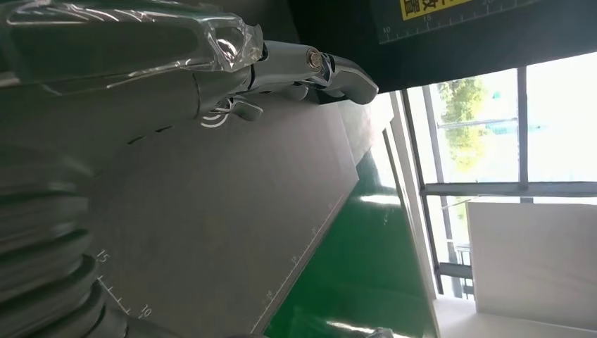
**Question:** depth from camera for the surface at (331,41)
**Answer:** 13.0 inches

